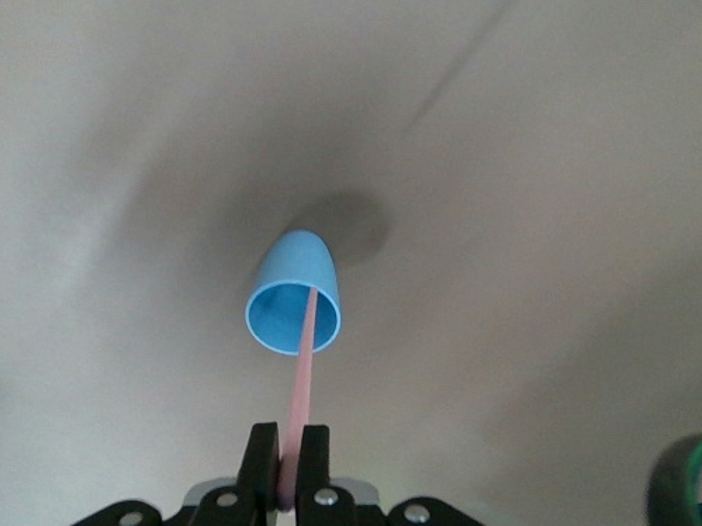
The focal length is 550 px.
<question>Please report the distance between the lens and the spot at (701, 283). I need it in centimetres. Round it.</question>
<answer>57 cm</answer>
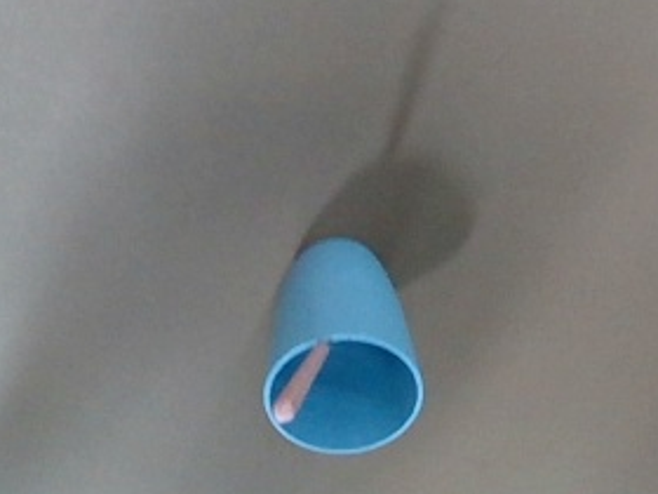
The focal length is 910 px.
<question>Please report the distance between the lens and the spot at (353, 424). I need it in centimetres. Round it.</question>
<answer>48 cm</answer>
